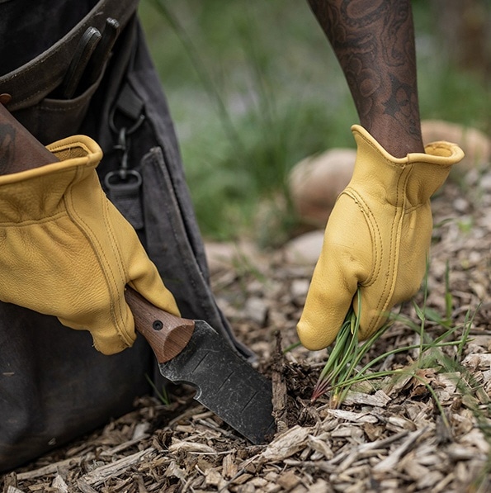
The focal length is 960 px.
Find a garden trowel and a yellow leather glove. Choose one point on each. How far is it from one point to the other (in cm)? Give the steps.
Garden trowel: at (206, 368), depth ≈ 86.6 cm
Yellow leather glove: at (375, 239), depth ≈ 82.5 cm
Gap in the image plane ≈ 18.7 cm
Depth gap = 86.6 - 82.5 = 4.1 cm
Distance = sqrt(gap in the image plane^2 + depth gap^2) = sqrt(18.7^2 + 4.1^2) = 19.1 cm
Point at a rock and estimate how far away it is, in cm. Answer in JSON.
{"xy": [320, 183], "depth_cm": 143.5}
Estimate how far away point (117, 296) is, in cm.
81.0
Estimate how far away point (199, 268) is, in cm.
95.5
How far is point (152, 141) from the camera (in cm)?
96.5
